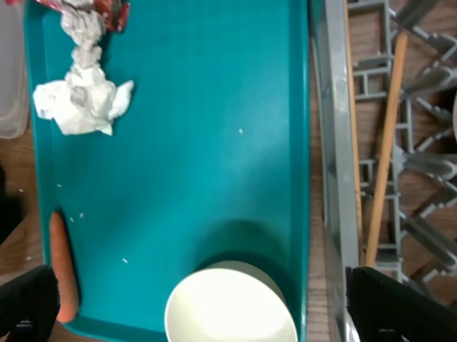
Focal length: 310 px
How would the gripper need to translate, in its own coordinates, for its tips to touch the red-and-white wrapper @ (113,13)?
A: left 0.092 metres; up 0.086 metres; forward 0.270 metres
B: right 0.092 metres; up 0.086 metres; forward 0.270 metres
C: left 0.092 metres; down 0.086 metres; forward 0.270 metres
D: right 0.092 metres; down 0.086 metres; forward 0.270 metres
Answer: A: left 0.092 metres; up 0.086 metres; forward 0.270 metres
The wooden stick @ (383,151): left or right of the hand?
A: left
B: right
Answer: B: right
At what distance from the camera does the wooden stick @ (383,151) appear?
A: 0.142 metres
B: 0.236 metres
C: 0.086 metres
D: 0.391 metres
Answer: B: 0.236 metres
